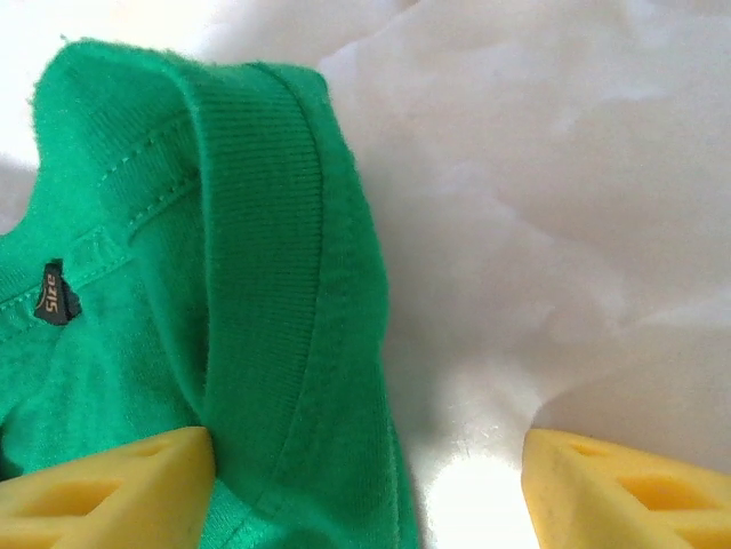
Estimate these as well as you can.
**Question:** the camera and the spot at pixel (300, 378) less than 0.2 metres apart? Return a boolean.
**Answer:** true

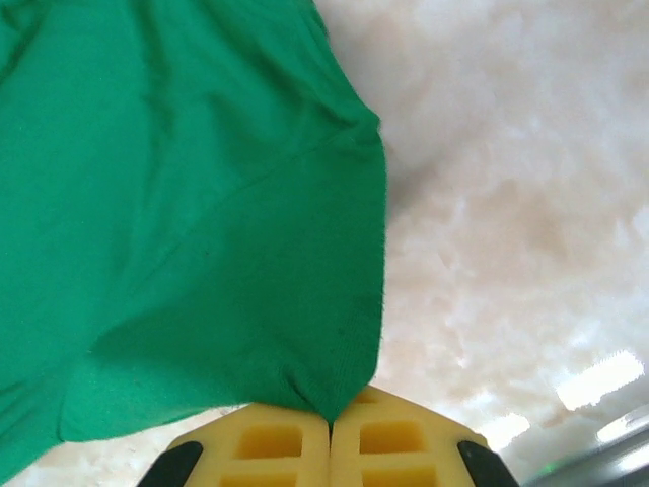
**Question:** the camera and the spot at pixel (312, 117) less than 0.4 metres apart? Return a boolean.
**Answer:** true

